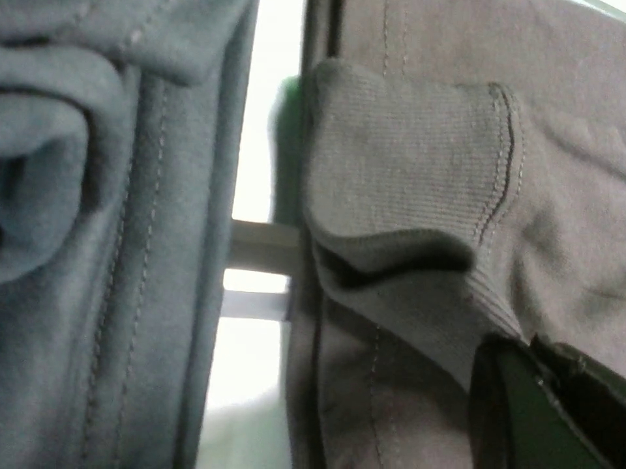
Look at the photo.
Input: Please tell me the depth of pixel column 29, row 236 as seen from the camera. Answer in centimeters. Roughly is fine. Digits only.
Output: 9
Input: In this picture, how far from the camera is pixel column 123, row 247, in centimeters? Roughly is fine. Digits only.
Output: 11
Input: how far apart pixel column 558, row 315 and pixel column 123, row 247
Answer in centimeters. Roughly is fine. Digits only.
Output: 12
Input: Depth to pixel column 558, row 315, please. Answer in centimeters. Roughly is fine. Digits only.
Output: 17
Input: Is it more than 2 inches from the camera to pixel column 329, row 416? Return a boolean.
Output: true
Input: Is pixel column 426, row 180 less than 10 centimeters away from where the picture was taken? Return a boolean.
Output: false
